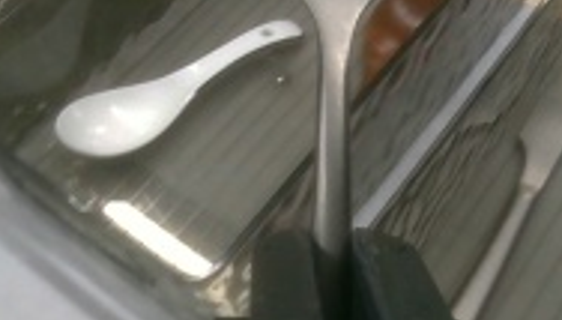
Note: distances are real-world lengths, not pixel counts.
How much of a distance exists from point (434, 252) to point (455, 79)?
0.290ft

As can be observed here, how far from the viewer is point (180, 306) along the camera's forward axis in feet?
0.785

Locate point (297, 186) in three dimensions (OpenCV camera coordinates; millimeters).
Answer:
(6, 9, 219)

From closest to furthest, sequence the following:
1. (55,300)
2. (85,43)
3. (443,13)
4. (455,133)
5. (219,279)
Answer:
1. (219,279)
2. (455,133)
3. (443,13)
4. (55,300)
5. (85,43)

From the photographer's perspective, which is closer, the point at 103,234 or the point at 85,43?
the point at 103,234

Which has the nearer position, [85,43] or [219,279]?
[219,279]

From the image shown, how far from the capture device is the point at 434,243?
0.907 feet

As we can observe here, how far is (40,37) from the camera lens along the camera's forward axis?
1.002 feet

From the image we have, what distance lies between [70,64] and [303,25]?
122 millimetres

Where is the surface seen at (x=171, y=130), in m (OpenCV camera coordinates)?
(-0.054, -0.014, 0.326)

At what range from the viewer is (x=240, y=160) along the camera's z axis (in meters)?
0.312

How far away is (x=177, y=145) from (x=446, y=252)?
138 mm

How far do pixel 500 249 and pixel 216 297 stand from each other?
13.3 cm

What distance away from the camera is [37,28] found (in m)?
0.301

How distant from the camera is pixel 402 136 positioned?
11.37 inches

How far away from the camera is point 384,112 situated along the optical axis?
0.256 meters

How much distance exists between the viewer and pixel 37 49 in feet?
1.004

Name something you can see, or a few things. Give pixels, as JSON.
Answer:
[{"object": "silver metal utensil", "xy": [333, 55]}]
